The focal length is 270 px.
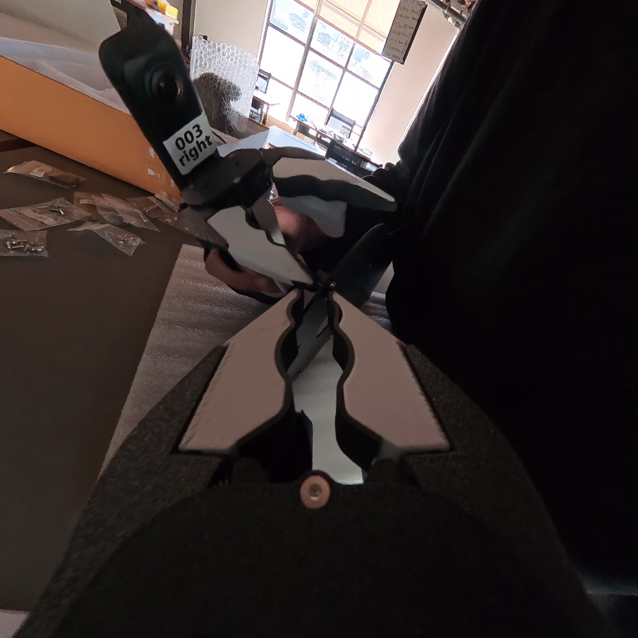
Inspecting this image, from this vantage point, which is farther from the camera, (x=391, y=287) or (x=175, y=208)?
(x=175, y=208)

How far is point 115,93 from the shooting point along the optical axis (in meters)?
0.41

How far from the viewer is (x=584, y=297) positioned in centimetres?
16.1

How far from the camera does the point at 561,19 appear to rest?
0.508 ft

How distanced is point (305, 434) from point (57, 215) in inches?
13.48

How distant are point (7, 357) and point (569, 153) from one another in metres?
0.38

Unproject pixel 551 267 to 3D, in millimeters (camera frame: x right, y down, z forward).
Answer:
(149, -33, 172)

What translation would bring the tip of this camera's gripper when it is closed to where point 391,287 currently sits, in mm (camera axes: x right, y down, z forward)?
(84, -22, 158)

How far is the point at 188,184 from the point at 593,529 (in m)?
0.38

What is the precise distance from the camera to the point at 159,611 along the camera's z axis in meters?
0.04

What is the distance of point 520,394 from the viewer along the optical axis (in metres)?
0.20

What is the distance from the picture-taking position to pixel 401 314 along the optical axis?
0.30m

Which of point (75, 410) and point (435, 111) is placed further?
point (435, 111)

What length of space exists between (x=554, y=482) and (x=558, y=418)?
5.0 centimetres

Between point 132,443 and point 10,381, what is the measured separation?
0.19m

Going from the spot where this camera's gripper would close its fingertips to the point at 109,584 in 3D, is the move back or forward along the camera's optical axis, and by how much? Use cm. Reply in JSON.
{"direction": "back", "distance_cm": 11.2}

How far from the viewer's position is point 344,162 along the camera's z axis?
80.94 inches

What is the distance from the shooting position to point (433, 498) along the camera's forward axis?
0.05 metres

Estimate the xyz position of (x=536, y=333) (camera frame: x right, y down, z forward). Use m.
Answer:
(0.150, 0.010, 0.185)

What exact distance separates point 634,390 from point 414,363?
0.16 meters

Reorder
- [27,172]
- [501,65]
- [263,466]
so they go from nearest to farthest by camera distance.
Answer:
[263,466] < [501,65] < [27,172]

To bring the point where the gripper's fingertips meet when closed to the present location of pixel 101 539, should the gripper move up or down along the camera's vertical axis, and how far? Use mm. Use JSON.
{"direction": "down", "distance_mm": 54}

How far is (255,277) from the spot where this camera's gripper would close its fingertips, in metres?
0.08

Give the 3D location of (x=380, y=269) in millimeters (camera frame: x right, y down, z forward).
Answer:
(52, -41, 225)

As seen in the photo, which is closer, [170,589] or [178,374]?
[170,589]

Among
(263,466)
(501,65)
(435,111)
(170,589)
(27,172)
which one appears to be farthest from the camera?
(27,172)

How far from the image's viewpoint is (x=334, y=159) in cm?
202.5
